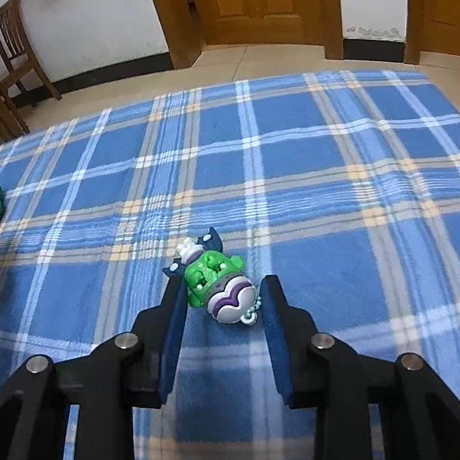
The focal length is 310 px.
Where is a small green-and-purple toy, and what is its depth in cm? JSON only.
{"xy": [216, 282], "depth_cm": 12.0}
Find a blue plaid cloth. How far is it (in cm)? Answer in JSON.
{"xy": [354, 186], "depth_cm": 17.5}
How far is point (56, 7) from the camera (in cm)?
142.0
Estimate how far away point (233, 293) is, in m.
0.118
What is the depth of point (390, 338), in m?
0.114
